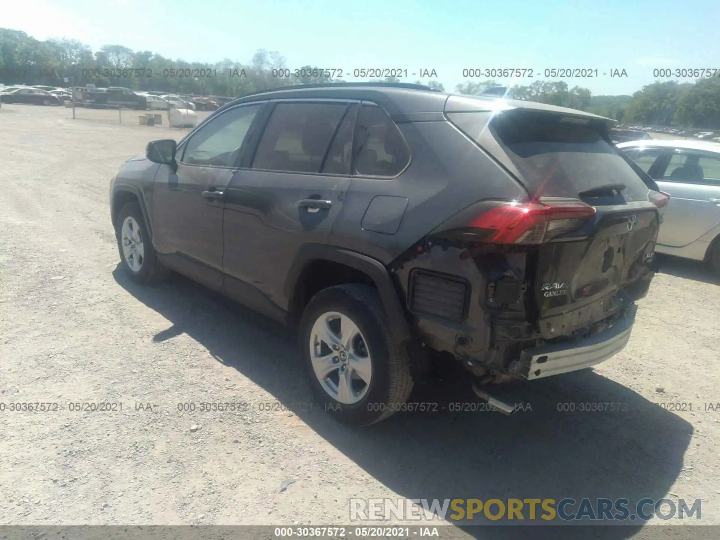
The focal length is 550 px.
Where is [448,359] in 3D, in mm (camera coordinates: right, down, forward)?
(501, 505, 3094)

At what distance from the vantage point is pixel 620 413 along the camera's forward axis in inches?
144

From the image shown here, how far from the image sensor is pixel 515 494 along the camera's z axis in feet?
9.41

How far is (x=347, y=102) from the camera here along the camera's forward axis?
137 inches

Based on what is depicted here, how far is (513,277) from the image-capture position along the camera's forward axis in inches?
100

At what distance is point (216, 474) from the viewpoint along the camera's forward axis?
289 cm

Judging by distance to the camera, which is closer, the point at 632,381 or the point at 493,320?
the point at 493,320

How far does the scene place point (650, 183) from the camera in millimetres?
3693

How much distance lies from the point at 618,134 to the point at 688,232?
1998 mm

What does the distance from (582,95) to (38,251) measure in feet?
33.5

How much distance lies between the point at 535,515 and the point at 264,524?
1336mm

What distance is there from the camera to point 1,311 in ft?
15.4

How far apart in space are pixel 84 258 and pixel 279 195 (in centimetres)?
370

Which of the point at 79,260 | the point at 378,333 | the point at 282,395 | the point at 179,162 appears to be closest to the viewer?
the point at 378,333

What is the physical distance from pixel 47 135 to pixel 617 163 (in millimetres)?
22063

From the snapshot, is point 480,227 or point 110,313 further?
point 110,313

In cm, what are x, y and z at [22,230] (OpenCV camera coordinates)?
(-439, -51, 712)

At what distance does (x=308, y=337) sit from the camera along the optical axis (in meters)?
3.50

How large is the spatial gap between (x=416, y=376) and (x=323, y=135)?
1658 mm

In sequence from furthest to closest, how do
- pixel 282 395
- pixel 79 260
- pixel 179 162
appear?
pixel 79 260
pixel 179 162
pixel 282 395

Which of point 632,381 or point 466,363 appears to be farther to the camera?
point 632,381

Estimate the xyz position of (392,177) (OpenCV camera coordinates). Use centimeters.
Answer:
(18, -51, 302)

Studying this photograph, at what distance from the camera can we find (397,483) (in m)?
2.90
